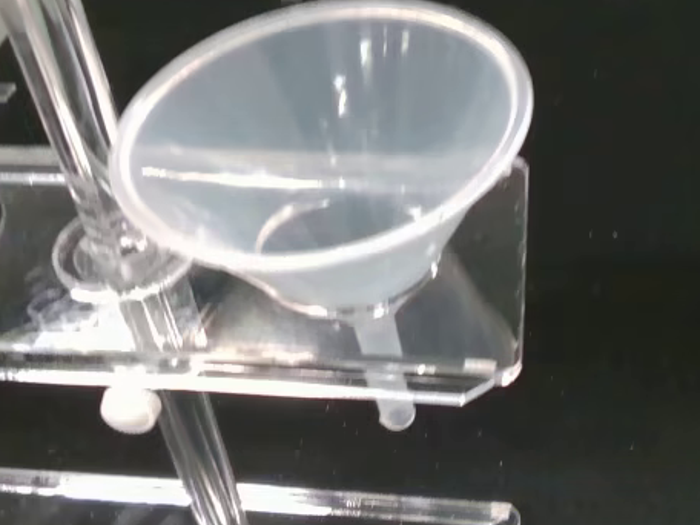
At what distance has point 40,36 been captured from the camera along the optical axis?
0.195 m

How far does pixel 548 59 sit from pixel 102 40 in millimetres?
332

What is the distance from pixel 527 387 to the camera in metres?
0.423

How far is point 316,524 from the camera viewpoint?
37.7cm

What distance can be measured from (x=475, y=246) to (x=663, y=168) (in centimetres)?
34.9

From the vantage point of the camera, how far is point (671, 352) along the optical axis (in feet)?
1.412

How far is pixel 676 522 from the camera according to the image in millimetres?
367

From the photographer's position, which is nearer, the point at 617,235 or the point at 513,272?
the point at 513,272

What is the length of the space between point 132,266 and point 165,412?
0.059 meters

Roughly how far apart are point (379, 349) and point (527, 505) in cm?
20.4

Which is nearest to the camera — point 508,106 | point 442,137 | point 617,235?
point 508,106

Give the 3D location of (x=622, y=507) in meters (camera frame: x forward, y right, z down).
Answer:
(0.374, 0.108, 0.097)

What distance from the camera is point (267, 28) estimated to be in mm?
221

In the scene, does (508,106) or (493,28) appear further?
(493,28)

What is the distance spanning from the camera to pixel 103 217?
0.229 m

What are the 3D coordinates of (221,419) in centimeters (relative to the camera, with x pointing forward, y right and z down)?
(42.7, -5.8, 7.1)

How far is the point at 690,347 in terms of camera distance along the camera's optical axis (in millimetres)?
431

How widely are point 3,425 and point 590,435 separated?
26.1 centimetres

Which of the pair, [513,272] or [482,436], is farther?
[482,436]

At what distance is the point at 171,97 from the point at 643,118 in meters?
0.418

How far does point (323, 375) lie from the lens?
20.3 centimetres

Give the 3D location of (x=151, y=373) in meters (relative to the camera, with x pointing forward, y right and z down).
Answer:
(0.210, -0.044, 0.025)

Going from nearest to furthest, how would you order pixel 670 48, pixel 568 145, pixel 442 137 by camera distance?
1. pixel 442 137
2. pixel 568 145
3. pixel 670 48
